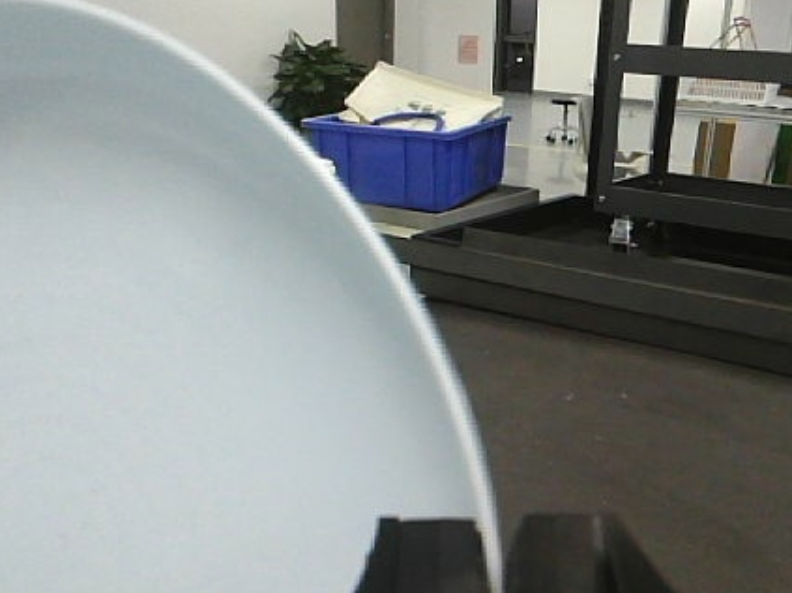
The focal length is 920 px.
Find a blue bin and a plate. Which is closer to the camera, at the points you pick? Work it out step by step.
Blue bin: at (399, 169), depth ≈ 191.8 cm
Plate: at (175, 380), depth ≈ 15.5 cm
Depths: 15.5 < 191.8
Closer to the camera: plate
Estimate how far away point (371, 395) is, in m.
0.14
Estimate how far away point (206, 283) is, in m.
0.15
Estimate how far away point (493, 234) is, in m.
1.49
